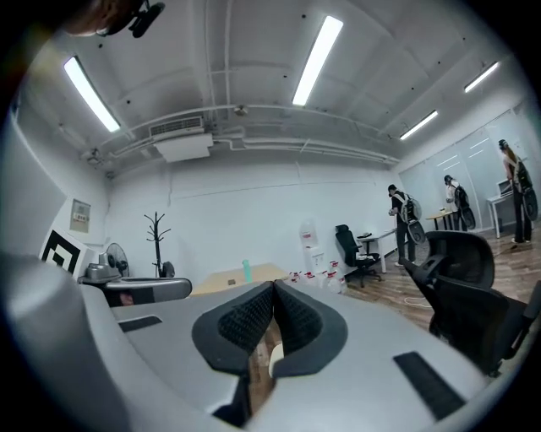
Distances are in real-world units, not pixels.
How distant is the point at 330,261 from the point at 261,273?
176.4cm

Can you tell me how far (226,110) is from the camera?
203.5 centimetres

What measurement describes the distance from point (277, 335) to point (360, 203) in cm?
359.9

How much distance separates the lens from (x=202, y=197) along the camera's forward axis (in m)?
2.451

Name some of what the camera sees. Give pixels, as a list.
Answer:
- white bin (275, 359)

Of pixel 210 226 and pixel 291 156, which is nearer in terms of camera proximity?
pixel 210 226

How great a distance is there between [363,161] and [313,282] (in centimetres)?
430.3

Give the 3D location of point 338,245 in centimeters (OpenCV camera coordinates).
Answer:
(155.9, 60.4, 273.5)

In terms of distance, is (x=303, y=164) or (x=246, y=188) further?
(x=303, y=164)

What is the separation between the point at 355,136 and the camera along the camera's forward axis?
3338 mm

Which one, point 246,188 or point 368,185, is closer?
point 246,188

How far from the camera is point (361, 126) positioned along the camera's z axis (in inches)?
118.75

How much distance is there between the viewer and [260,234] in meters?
2.492

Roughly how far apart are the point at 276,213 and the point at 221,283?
1.705m

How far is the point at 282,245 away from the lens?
2.516 metres

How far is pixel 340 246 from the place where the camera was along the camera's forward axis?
8.982 ft

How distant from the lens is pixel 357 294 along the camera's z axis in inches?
72.12

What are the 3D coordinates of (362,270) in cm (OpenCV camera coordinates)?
(192.2, 106.7, 227.5)
